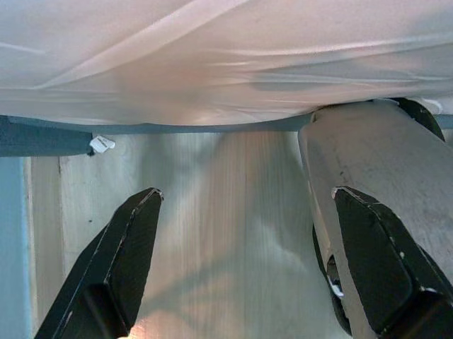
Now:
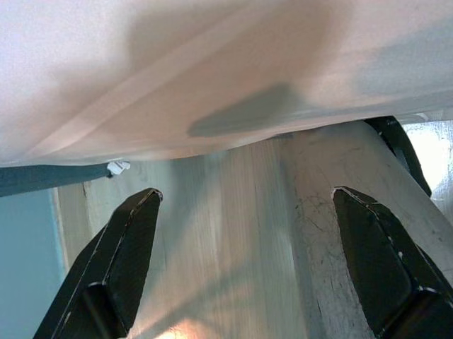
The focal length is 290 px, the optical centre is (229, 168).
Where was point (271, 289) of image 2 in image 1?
[252, 282]
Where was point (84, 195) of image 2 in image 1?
[59, 172]
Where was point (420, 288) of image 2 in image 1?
on the gripper
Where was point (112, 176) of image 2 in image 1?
[94, 154]
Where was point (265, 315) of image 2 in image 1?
[242, 307]
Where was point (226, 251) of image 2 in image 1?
[209, 242]
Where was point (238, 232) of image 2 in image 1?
[224, 223]
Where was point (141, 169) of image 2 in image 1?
[127, 150]
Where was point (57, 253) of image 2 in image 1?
[23, 232]
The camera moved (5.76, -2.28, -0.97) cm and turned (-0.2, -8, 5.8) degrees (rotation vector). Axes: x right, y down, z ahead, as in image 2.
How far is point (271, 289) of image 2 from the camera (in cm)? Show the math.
Same point in image 1: (252, 282)
Lens distortion: small
With the camera's turn undone = (252, 282) rotated by (0.2, 8, -5.8) degrees = (305, 279)
Shift in x = 305 − 271 = 34 px
Pixels from centre = 305 − 229 = 76 px
Depth = (focal length × move right − pixels from centre × move ahead) / shift = (290 × 5.76 − 76 × (-0.97)) / 34 = (1670.4 − (-73.72)) / 34 = 1744.12 / 34 = 51.3 cm
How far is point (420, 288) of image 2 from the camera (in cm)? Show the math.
Same point in image 1: it moves with the camera, so can't triangulate
Depth by eye ≈ 6.7 cm
